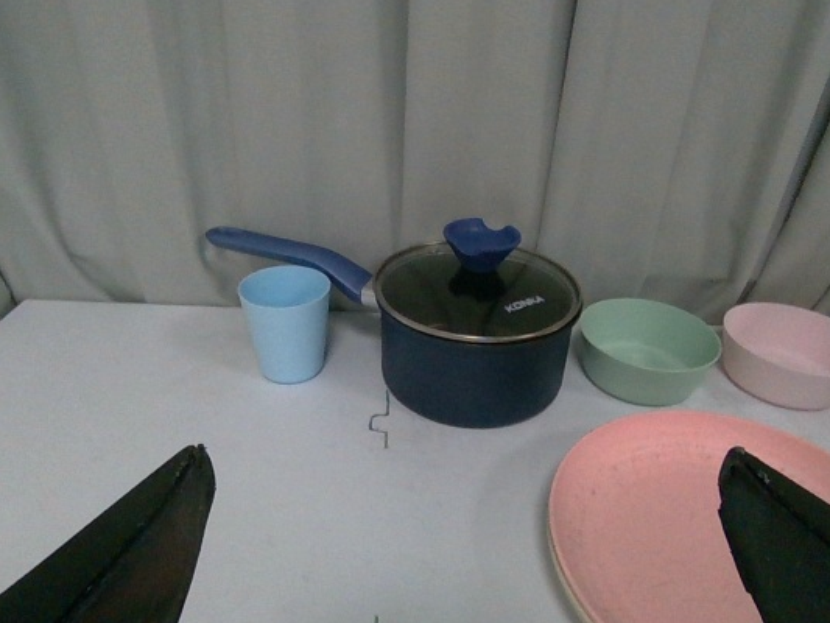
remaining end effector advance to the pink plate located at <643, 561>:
7.0 in
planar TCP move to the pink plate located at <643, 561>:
5.6 in right and 9.8 in down
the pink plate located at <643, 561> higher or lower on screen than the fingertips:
lower
